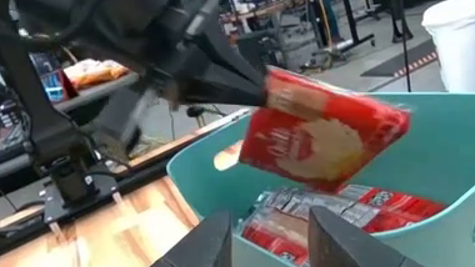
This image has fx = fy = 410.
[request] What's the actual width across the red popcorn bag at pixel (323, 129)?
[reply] About 9.5 cm.
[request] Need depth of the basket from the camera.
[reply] About 31.4 cm.
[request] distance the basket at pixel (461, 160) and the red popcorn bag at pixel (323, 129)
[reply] About 11.4 cm.
